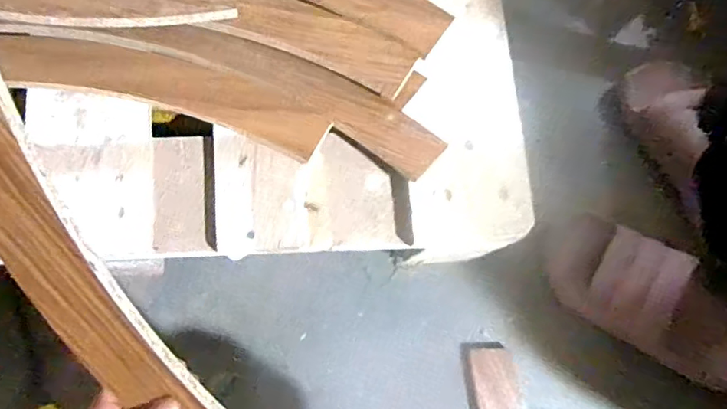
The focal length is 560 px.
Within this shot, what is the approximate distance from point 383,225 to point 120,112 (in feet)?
0.860

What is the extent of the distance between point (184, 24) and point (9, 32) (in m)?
0.152

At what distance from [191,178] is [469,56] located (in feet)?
0.935

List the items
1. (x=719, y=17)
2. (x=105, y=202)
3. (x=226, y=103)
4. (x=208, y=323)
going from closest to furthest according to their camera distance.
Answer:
(x=105, y=202) → (x=226, y=103) → (x=208, y=323) → (x=719, y=17)

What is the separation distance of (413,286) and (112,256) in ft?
1.057

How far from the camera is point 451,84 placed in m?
0.541

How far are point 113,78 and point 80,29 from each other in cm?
4.8

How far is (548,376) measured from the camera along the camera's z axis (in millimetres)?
617

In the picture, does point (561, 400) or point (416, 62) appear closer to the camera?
point (416, 62)

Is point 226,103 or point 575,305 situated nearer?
point 226,103

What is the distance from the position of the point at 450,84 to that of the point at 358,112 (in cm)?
9.5

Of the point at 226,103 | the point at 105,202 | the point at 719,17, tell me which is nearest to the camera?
the point at 105,202

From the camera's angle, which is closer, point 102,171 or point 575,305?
point 102,171

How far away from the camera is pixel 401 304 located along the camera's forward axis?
0.618m

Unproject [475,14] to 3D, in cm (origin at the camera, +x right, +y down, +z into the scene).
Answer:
(10.4, -18.0, 56.5)

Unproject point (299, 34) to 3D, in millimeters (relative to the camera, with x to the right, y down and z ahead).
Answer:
(-58, -149, 497)

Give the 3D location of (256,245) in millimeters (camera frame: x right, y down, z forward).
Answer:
(-94, 36, 475)

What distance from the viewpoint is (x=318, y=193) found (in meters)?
0.509

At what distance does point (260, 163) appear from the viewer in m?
0.498

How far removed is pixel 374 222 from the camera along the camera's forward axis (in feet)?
1.708

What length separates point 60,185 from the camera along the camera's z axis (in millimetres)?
450

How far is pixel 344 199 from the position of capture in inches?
20.31

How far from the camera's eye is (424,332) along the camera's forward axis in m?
0.618
